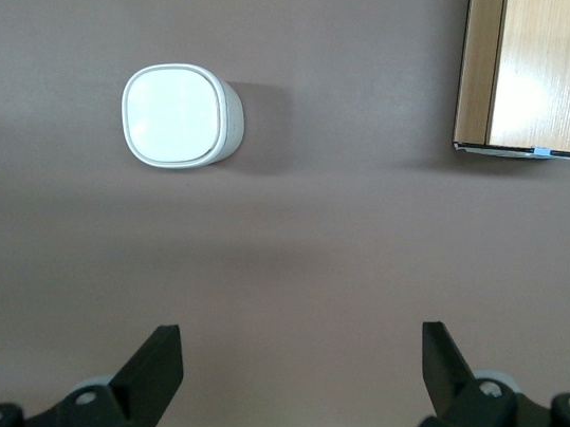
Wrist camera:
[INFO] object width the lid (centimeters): 12.3
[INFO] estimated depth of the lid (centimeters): 50.6
